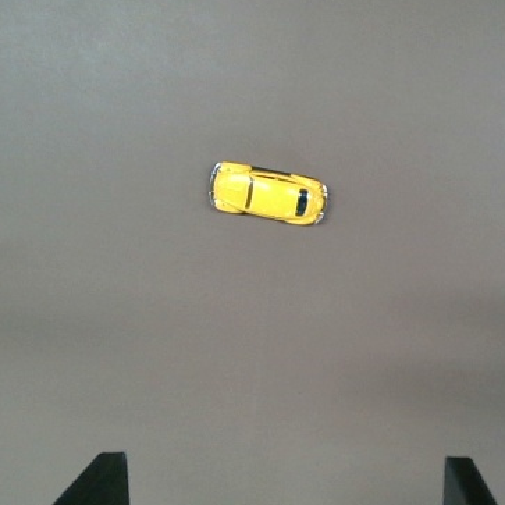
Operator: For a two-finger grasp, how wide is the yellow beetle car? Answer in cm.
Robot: About 4.5 cm, judging by the image.
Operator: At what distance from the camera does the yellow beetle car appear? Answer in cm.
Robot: Roughly 49.5 cm.
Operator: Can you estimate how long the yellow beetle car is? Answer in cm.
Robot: Roughly 10.9 cm at its longest.
